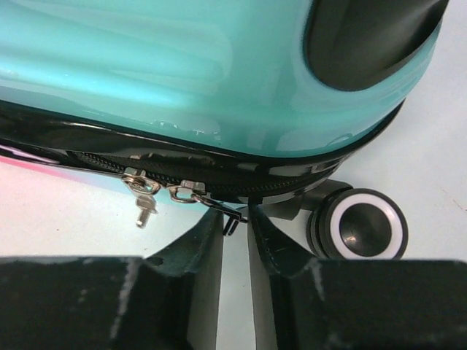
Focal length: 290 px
Prompt: If the arm slides the teal shell located at 183,65 to the left in the image, does that move it toward or away from the black-and-white wheel located at 366,227?
Response: away from

Prompt: Suppose the black-and-white wheel located at 366,227 gets flicked horizontally so it crosses the whole picture before leaving. Does it go left or right?
Response: left

Prompt: Which of the teal shell located at 183,65 or the black-and-white wheel located at 366,227 could the wrist camera touch with a shorter straight move?
Response: the teal shell

